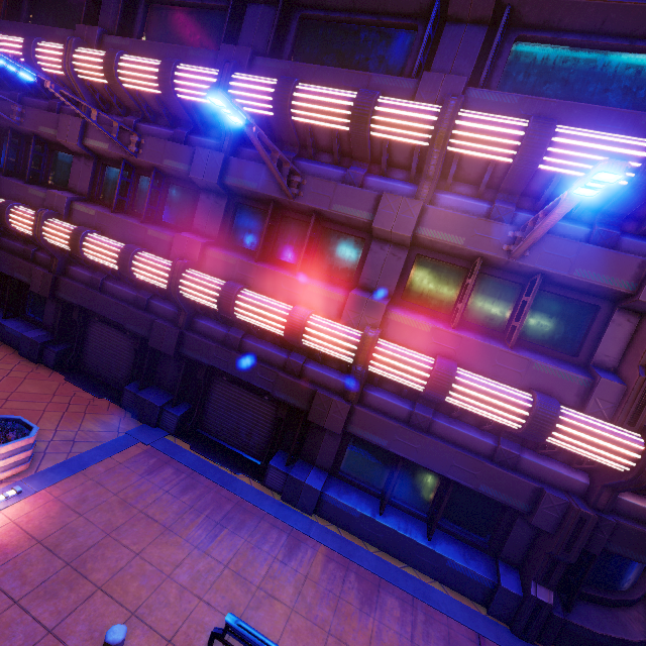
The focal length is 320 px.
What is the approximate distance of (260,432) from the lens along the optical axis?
897cm

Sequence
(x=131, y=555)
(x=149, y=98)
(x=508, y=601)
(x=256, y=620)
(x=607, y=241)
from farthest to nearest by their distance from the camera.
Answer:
(x=149, y=98), (x=508, y=601), (x=607, y=241), (x=131, y=555), (x=256, y=620)

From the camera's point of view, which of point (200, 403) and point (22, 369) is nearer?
point (200, 403)

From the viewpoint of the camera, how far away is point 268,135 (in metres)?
7.85

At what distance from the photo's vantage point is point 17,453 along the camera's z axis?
6.31 m

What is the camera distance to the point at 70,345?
10.8 meters

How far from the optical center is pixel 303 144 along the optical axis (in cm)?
793

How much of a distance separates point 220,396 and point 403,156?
7727 millimetres

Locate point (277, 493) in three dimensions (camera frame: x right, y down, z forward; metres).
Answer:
(-1.18, 4.35, 8.27)

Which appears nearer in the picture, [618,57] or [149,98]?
[618,57]

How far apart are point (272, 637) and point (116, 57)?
12950 millimetres

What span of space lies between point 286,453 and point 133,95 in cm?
1058

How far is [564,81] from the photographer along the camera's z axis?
655 cm

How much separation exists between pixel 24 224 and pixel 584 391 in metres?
15.0

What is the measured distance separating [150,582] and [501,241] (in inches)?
346

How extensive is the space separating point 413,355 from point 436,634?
5179mm

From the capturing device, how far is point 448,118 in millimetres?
6062

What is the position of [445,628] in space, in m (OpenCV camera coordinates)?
(2.35, 5.86, 6.20)

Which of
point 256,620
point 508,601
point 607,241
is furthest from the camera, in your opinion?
point 508,601

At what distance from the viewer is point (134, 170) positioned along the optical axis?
9664 millimetres

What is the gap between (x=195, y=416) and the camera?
9.35 meters

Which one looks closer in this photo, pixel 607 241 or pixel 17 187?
pixel 607 241

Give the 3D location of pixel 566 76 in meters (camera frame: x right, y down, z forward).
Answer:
(4.93, -5.00, 6.54)
